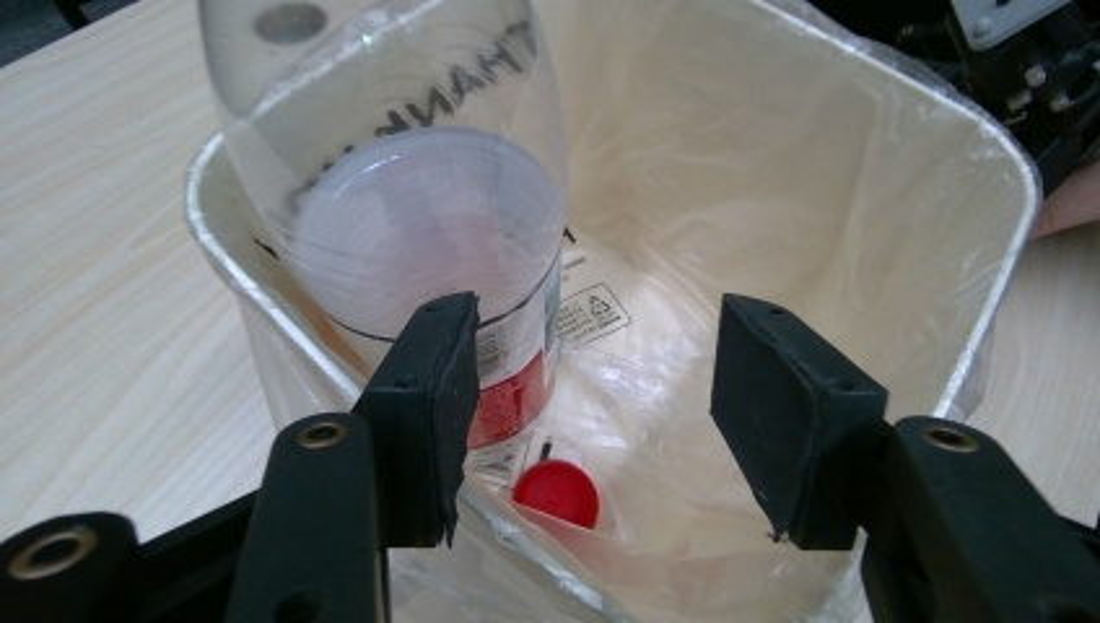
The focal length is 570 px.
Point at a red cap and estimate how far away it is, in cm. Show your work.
Pixel: (556, 497)
Edge pixels: (524, 475), (597, 503)
Size in the image = sqrt((597 - 524)**2 + (503 - 475)**2) = 78 px
Actual size ~ 3.0 cm
Depth = focal length * actual size / size in the image = 570 * 3.0 / 78 = 21.9 cm
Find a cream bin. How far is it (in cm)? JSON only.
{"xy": [1000, 195], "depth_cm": 13.9}
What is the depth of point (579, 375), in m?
0.252
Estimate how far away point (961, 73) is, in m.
0.267
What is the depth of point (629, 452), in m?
0.237
